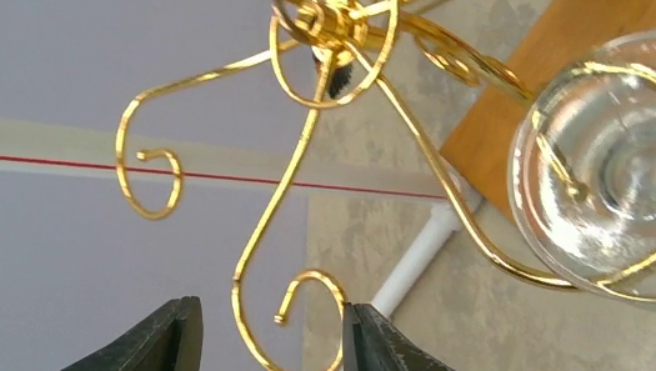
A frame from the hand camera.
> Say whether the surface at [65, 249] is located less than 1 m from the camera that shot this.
yes
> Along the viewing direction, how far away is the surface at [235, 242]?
0.629 m
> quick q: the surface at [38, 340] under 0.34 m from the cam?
no
